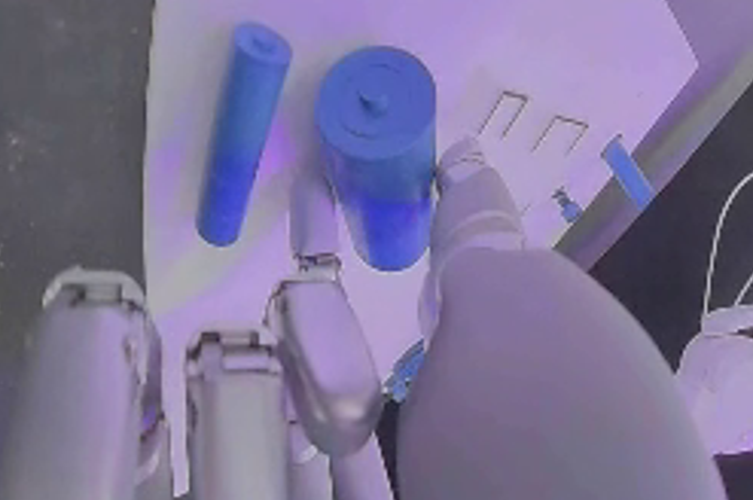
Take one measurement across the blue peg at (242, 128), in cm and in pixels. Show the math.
Real size ≈ 4.9 cm
Edge pixels: (216, 245), (266, 28)
Size in pixels = √((266 - 216)² + (245 - 28)²) = 223 px
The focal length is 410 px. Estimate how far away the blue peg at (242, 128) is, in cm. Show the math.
Depth = focal length · real size / size in pixels = 410 · 4.9 / 223 = 9.0 cm
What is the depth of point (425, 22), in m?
0.11
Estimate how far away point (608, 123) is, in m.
0.25
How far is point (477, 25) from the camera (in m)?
0.12
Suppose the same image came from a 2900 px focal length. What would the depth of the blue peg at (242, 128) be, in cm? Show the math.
Depth = focal length · real size / size in pixels = 2900 · 4.9 / 223 = 63.7 cm
